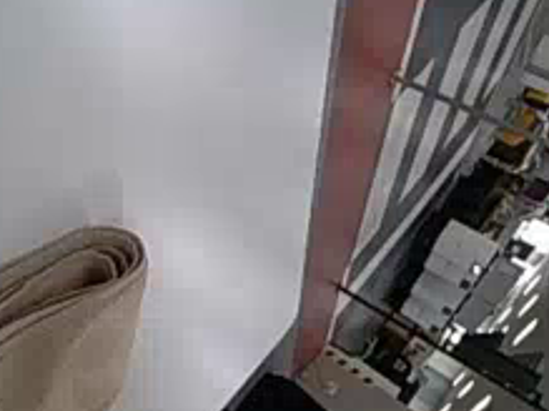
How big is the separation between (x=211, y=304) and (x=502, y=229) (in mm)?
7866

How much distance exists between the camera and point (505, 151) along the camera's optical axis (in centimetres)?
788.1

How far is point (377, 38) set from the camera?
2952mm

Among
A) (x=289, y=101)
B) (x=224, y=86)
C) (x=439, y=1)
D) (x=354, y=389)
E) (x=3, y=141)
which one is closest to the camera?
(x=3, y=141)

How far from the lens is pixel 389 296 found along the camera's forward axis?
8.125 metres

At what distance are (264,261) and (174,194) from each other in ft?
0.943

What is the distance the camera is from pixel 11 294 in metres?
0.289

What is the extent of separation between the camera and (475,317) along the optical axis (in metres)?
7.706

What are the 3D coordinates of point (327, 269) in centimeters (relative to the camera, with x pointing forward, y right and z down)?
(461.9, 41.1, 53.1)

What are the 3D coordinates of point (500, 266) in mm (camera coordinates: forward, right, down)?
(7760, 2906, 822)

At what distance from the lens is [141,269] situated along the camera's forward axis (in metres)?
0.330

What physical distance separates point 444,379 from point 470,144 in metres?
3.170

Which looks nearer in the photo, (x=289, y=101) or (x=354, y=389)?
(x=289, y=101)

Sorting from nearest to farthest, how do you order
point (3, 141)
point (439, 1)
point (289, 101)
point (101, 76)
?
point (3, 141) → point (101, 76) → point (289, 101) → point (439, 1)

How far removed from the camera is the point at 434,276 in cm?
779.6

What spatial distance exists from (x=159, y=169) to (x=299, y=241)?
16.10 inches

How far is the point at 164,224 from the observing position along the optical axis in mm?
432

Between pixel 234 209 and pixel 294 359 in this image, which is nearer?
pixel 234 209

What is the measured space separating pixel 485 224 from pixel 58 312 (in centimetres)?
814.9

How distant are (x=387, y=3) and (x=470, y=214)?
18.618ft

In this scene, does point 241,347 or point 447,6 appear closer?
point 241,347

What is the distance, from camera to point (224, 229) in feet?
1.754

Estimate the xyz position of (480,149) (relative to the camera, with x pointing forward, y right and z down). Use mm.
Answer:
(7773, 2641, -732)
